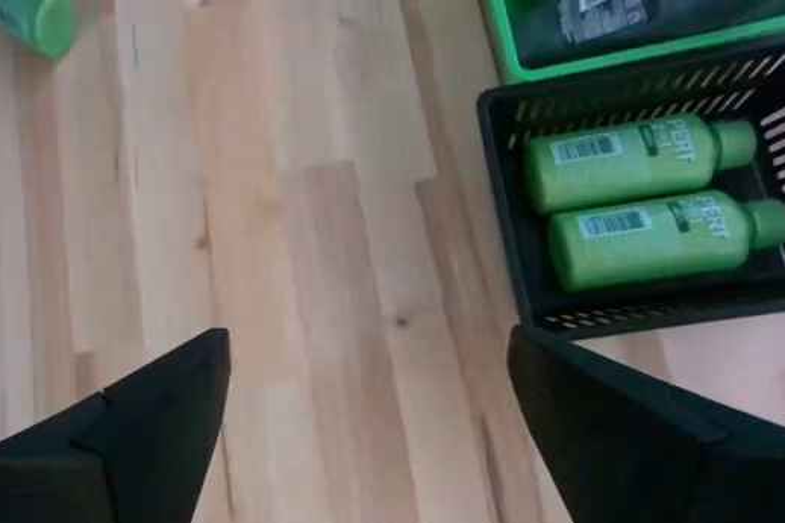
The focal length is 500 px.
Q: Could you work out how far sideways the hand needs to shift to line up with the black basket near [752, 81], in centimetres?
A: From here, 18.1 cm to the right.
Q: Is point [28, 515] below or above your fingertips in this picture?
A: In the picture, point [28, 515] is below the fingertips.
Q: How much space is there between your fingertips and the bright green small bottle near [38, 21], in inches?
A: approx 12.3 in
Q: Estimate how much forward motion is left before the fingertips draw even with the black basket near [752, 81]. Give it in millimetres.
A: Looks like 144 mm.
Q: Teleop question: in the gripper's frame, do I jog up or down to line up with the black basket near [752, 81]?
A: You'd move up.
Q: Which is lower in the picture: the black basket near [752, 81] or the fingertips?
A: The fingertips are lower in the picture.
